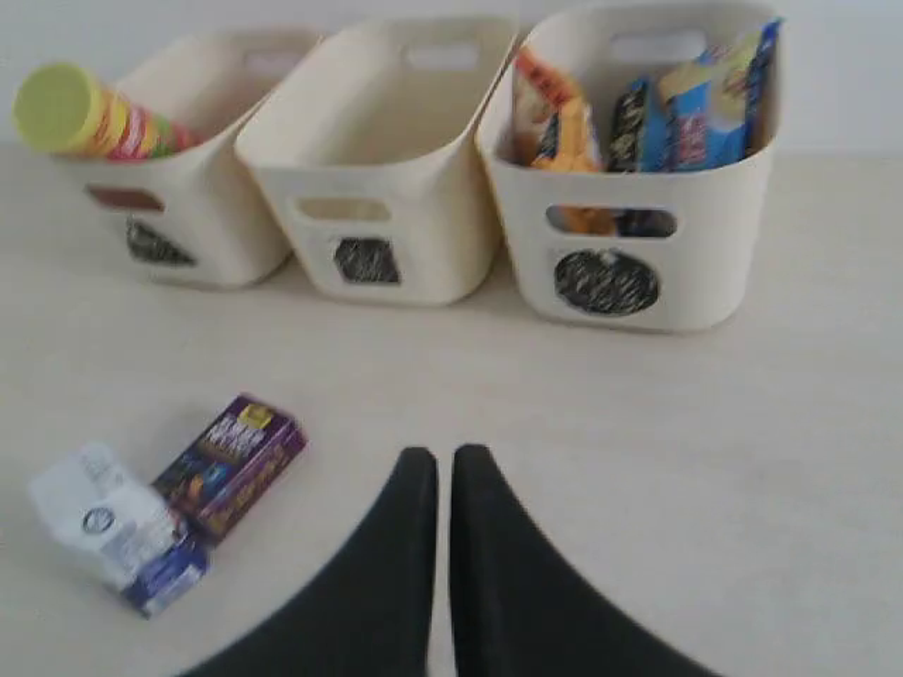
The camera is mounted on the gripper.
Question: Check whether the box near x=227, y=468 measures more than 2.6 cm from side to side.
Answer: Yes

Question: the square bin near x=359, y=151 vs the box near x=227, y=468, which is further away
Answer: The square bin, by depth.

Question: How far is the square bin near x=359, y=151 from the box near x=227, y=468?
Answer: I'd say 33.8 cm.

